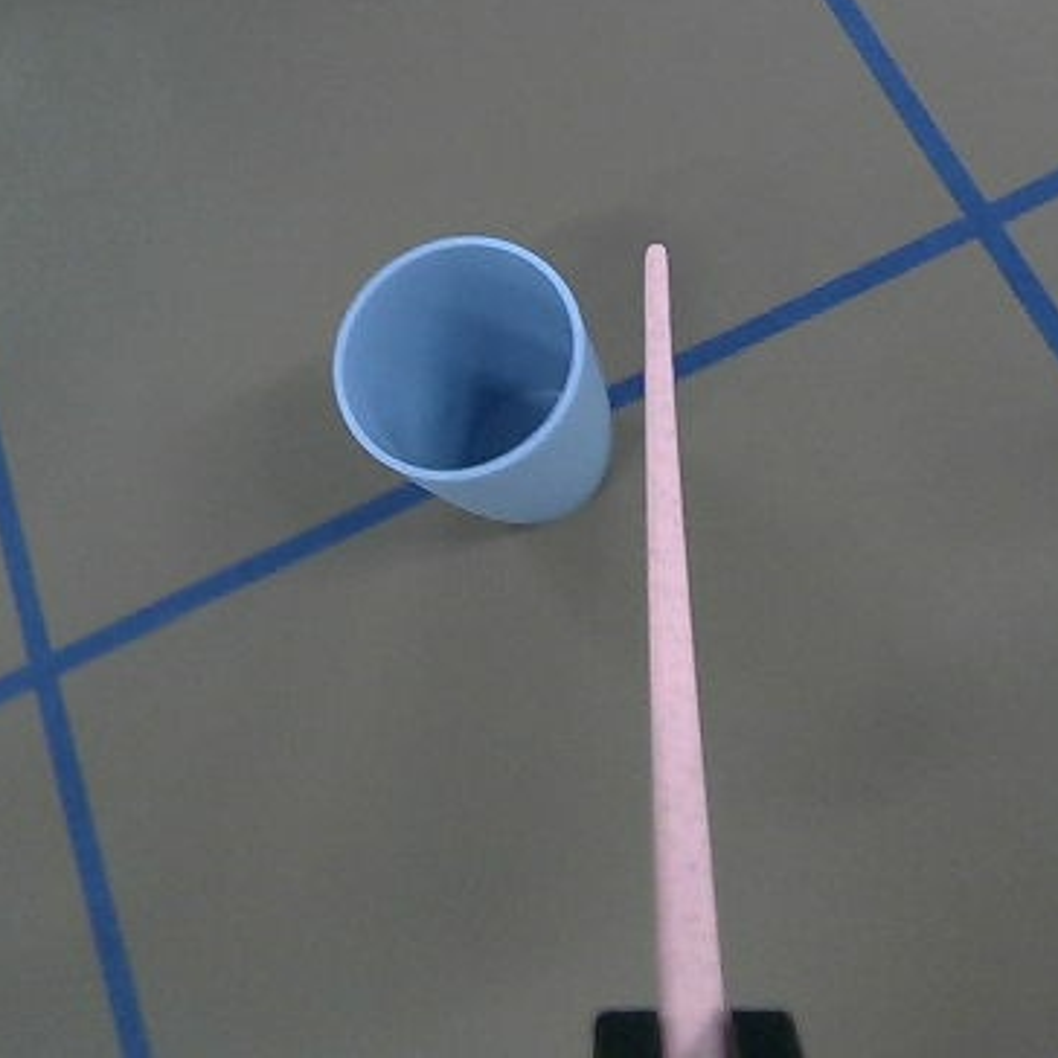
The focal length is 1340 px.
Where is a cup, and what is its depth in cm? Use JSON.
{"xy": [466, 361], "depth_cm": 48.2}
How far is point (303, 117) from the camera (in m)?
0.580
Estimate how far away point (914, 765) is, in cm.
43.5
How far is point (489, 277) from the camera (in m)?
0.438
